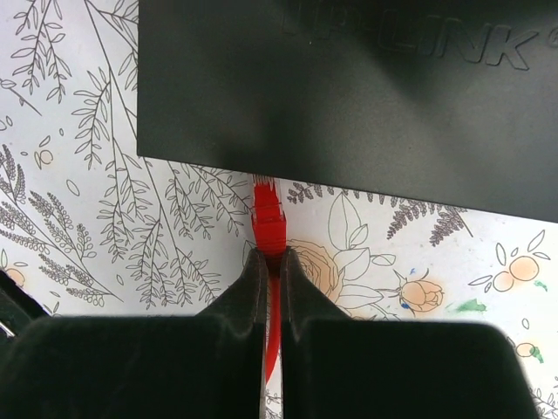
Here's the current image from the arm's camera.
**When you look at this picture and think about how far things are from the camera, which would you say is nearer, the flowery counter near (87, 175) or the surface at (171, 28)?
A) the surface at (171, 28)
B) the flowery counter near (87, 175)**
A)

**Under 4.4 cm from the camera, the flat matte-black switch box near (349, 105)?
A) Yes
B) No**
B)

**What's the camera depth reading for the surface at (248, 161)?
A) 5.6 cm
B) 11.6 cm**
B)

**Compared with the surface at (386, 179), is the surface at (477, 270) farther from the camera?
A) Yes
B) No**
A)

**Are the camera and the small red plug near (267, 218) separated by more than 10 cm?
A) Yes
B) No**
A)

